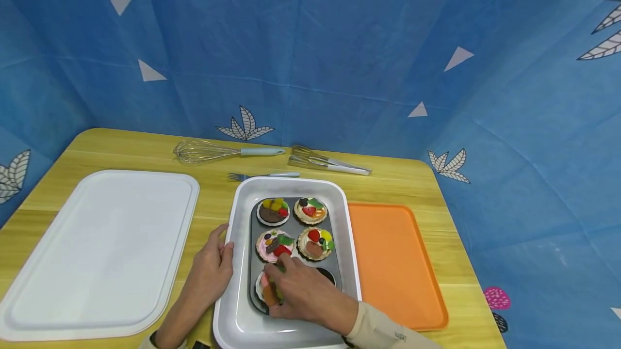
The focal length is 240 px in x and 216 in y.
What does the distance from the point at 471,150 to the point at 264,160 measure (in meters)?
0.560

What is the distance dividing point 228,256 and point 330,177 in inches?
14.00

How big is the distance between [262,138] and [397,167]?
0.418 m

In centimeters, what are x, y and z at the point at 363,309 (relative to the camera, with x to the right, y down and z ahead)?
(8.3, 22.7, 35.5)

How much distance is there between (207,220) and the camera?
53.2cm

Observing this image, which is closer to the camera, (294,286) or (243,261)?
(294,286)

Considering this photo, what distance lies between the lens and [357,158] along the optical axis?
71.2 centimetres

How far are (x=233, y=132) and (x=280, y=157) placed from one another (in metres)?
0.149

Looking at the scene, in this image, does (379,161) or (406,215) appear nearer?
(406,215)

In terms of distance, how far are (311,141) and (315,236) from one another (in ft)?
1.067

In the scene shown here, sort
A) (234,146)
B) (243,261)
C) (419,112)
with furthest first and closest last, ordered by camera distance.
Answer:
(234,146), (419,112), (243,261)

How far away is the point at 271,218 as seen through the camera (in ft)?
1.645

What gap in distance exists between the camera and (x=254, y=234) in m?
0.501

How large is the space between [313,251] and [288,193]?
0.184 metres

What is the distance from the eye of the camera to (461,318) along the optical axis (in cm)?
49.1

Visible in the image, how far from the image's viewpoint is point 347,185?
66.6 cm

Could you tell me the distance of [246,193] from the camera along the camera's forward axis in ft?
1.784

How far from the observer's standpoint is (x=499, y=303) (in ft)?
1.941

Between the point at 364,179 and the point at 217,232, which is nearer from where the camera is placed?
the point at 217,232

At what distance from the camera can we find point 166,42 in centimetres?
44.0

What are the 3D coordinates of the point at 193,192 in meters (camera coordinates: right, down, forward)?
(-0.274, 0.048, 0.561)

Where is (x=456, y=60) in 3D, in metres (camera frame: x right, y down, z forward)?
(0.301, -0.257, 0.481)

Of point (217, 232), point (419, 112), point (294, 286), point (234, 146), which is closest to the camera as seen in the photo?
point (294, 286)
